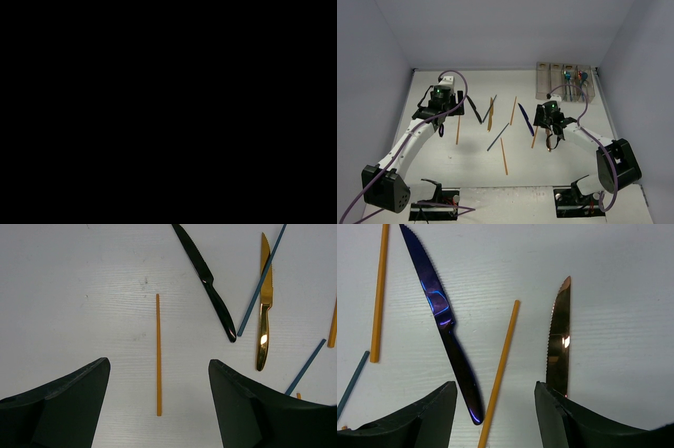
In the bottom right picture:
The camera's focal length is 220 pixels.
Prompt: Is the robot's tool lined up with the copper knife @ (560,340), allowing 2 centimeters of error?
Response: nope

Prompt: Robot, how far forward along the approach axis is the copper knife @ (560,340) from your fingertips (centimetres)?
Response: 6 centimeters

